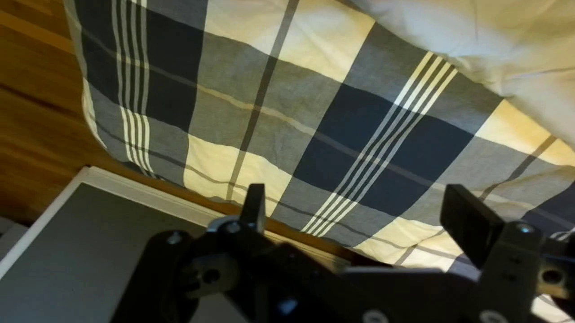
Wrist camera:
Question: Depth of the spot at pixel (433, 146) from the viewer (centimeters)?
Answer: 38.0 centimetres

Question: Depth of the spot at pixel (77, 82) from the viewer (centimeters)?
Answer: 123.9 centimetres

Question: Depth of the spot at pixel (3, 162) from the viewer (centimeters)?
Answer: 167.1 centimetres

